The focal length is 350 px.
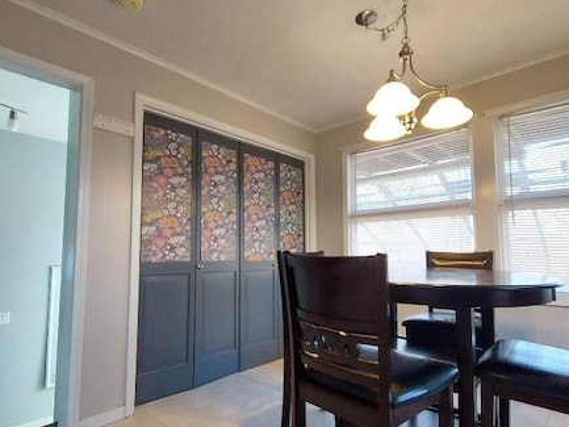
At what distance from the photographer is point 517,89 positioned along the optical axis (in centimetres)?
268

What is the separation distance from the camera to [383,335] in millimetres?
1049

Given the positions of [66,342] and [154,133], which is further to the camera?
[154,133]

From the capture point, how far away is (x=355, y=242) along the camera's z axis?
366 centimetres

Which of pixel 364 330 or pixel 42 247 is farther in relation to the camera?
pixel 42 247

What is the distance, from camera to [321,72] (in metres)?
2.83

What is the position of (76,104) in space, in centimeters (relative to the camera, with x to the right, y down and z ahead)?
(-130, -68, 224)

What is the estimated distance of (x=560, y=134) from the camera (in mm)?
2513

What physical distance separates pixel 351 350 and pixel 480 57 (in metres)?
2.50

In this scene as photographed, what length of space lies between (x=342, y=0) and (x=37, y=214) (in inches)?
149

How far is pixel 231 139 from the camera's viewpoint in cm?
318

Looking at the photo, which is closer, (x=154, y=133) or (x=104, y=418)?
(x=104, y=418)

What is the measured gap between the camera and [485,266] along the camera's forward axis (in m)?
2.26

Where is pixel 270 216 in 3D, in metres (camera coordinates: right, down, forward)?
(-0.14, 0.03, 3.46)

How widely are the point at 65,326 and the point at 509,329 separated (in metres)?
3.04

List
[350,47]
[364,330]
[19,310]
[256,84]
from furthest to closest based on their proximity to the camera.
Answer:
[19,310], [256,84], [350,47], [364,330]

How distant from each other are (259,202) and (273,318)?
1133 mm

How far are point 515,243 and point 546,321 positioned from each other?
1.92ft

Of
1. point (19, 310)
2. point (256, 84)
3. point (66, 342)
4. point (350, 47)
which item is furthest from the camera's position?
point (19, 310)

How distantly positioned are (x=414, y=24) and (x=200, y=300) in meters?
2.48

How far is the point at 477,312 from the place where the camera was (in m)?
2.14

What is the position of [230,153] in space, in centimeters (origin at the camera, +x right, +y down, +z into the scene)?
(-48, -54, 315)

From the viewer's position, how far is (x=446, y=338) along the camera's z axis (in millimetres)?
1848
